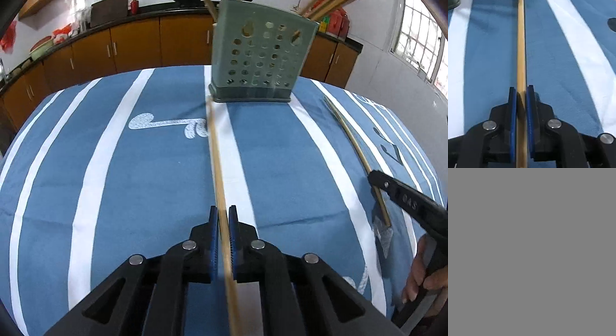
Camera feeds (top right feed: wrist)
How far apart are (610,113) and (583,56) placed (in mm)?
57

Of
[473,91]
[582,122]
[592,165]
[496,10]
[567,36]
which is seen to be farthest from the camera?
[496,10]

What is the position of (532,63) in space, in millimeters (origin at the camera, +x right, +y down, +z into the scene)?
(1, -18, 149)

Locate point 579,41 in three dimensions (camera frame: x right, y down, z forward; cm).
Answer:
(4.6, -4.0, 15.6)

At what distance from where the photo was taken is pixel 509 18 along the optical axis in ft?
0.595

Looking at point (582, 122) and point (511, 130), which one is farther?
point (582, 122)

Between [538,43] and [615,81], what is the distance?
80 mm

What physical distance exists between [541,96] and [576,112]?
30 millimetres

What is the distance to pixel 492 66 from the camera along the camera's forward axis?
0.495 feet

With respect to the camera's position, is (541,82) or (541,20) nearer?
(541,82)

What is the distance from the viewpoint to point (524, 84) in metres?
0.134

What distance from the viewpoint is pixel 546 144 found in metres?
0.071

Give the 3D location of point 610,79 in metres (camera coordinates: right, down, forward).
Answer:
(0.067, -0.002, 0.133)

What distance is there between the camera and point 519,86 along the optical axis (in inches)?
5.18

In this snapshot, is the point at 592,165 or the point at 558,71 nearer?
the point at 592,165

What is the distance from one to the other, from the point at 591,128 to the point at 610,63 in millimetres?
61

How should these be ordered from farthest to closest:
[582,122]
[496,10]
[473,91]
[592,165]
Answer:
1. [496,10]
2. [473,91]
3. [582,122]
4. [592,165]

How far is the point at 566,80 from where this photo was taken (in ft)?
0.451

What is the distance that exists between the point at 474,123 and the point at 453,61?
0.231ft

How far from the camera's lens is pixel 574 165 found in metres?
0.056

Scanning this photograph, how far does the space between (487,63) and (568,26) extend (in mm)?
91

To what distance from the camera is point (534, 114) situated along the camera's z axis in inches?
3.34

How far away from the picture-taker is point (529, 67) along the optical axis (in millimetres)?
147
